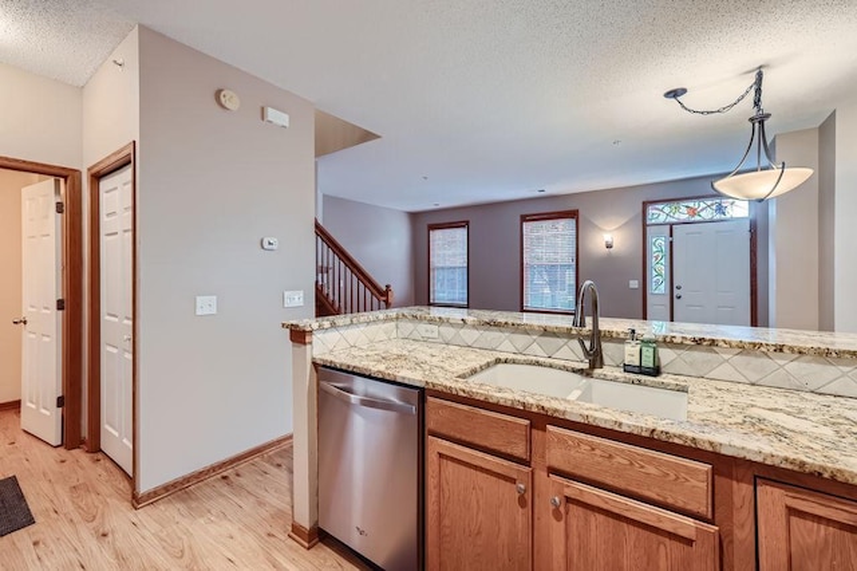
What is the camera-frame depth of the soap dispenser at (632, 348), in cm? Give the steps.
Edge pixels: (632, 328), (631, 373)
Physical size across the line of sight ≈ 18.2 cm
Size in pixels = √((632 - 631)² + (373 - 328)²) = 45 px
Focal length ≈ 400 px
Distance = focal length · physical size / size in pixels = 400 · 18.2 / 45 = 161.8 cm
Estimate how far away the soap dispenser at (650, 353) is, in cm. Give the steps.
Edge pixels: (650, 335), (650, 375)
Physical size across the line of sight ≈ 15.7 cm
Size in pixels = 375 - 335 = 40 px
Distance = focal length · physical size / size in pixels = 400 · 15.7 / 40 = 157.0 cm
